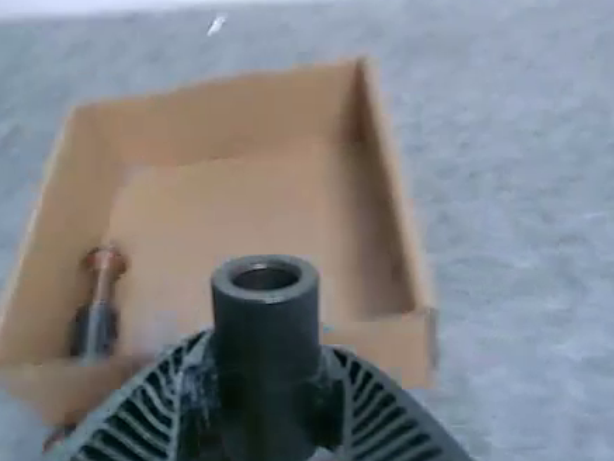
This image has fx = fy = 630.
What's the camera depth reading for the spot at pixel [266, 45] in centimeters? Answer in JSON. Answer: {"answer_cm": 42.3}
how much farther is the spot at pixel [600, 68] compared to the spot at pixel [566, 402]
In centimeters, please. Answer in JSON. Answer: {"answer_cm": 12.2}
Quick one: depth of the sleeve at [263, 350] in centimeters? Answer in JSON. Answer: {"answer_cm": 10.7}
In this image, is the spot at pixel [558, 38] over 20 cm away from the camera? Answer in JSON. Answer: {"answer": true}
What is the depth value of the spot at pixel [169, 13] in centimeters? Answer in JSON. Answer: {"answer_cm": 47.6}
